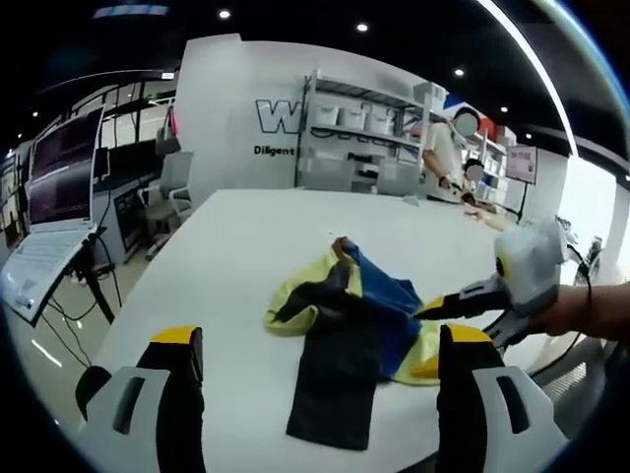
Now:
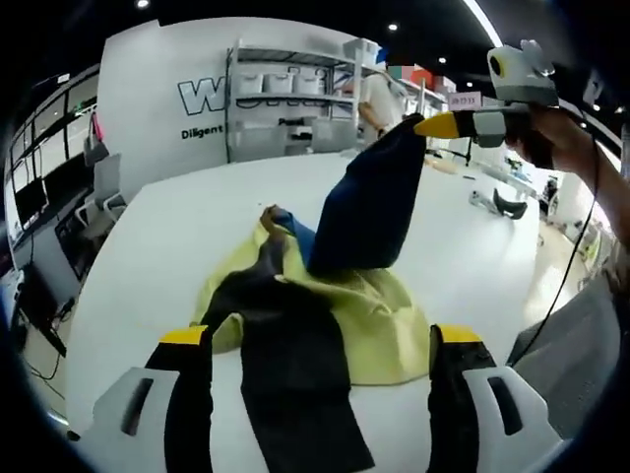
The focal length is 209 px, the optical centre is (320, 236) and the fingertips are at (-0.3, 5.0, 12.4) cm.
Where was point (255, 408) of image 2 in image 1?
[306, 377]
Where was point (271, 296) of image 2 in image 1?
[337, 302]
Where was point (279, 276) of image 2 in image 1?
[346, 289]
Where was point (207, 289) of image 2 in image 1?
[284, 289]
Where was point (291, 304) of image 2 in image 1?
[351, 310]
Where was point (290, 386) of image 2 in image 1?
[341, 369]
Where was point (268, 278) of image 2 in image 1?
[336, 289]
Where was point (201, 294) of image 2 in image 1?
[278, 292]
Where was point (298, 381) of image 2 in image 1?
[344, 367]
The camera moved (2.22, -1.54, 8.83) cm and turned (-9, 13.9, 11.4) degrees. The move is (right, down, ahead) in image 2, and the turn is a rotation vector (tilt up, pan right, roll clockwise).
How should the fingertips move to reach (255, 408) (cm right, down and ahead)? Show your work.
In image 1: (306, 377)
Lens distortion: too large to triangulate
Depth by eye ≈ 13.3 cm
Right of the camera ≈ -5.8 cm
Down from the camera ≈ 15.4 cm
Offset = (right, down, depth) - fingertips = (-5.8, 15.4, 13.3) - (-0.3, 5.0, 12.4) = (-5.5, 10.4, 0.9) cm
Between the fingers? no
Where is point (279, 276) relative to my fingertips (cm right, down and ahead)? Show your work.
In image 1: (346, 289)
Lens distortion: too large to triangulate
Depth by eye ≈ 23.7 cm
Right of the camera ≈ -4.8 cm
Down from the camera ≈ 4.7 cm
Offset = (right, down, depth) - fingertips = (-4.8, 4.7, 23.7) - (-0.3, 5.0, 12.4) = (-4.5, -0.3, 11.3) cm
Between the fingers? no
